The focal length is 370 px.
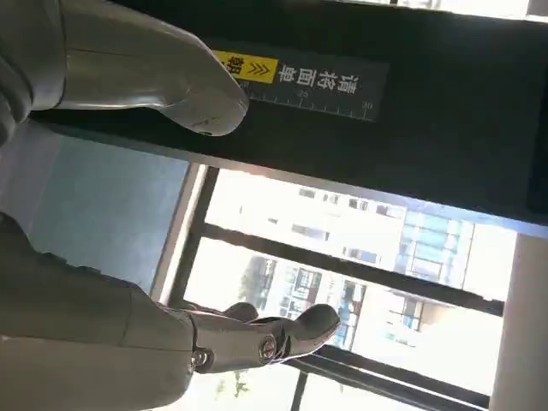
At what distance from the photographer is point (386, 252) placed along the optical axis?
242.7cm

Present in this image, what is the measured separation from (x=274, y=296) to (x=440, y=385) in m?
1.077

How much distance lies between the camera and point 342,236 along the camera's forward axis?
8.164 ft

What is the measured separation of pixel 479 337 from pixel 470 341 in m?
0.057

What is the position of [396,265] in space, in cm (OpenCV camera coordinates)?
(77.2, 37.7, 240.2)

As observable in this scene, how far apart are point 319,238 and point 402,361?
0.884 meters

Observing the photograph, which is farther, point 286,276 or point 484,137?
point 286,276

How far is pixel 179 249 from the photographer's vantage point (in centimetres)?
249.6

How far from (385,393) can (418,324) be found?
44.6 centimetres

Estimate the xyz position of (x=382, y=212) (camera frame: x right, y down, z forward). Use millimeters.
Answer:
(705, 48, 2491)

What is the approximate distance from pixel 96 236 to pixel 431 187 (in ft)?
1.357

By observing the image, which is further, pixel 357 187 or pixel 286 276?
pixel 286 276

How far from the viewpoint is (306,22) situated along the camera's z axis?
0.296 meters

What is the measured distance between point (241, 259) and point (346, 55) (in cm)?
228.5

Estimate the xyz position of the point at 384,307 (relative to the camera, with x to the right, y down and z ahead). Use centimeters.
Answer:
(67.8, 63.6, 234.9)

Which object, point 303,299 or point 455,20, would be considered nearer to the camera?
point 455,20

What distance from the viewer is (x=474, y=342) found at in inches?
88.17

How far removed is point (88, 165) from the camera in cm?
43.1

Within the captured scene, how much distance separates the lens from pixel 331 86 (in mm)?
285

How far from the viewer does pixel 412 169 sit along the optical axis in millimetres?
268

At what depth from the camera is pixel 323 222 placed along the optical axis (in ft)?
8.291
